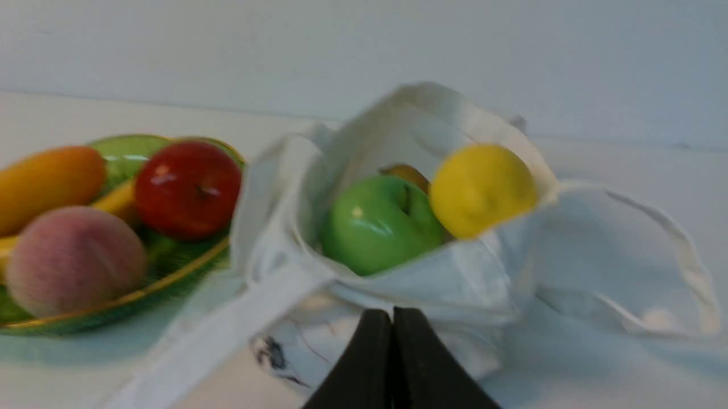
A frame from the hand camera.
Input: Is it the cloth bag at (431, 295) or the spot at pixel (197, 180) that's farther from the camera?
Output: the spot at pixel (197, 180)
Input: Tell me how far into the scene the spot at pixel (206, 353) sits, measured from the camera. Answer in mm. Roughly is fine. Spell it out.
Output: two hundred fifty-one millimetres
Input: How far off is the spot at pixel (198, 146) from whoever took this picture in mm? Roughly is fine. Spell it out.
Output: three hundred ninety-three millimetres
